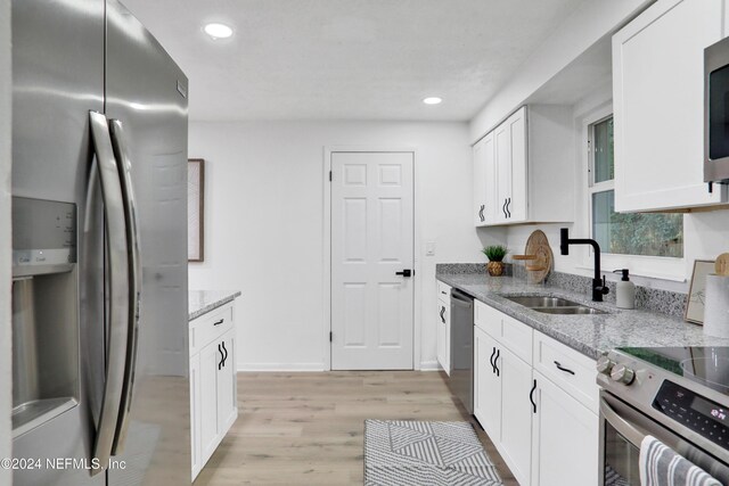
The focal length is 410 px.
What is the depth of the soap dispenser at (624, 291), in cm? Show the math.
Edge pixels: (625, 268), (624, 309)
Actual size ≈ 20.4 cm
Apparent size = √((625 − 624)² + (309 − 268)²) = 41 px
Depth = focal length × actual size / apparent size = 410 × 20.4 / 41 = 204.0 cm
